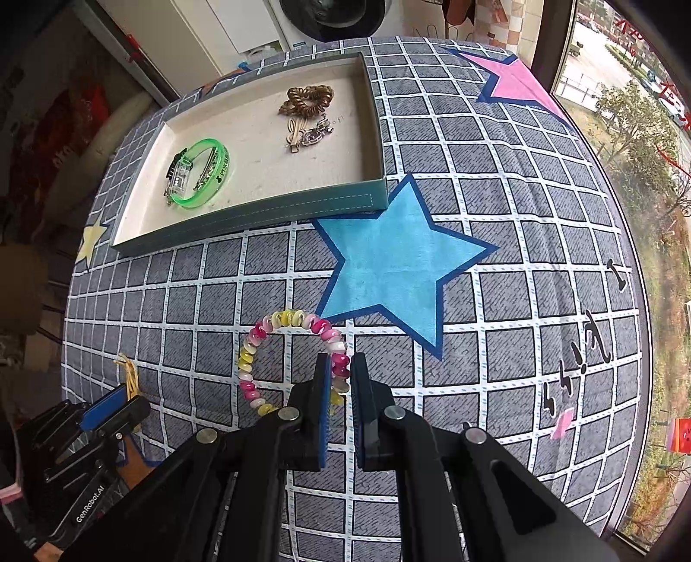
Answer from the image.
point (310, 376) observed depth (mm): 168
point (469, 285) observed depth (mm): 160
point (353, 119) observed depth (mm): 211
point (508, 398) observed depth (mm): 136
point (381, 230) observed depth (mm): 182
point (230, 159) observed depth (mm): 232
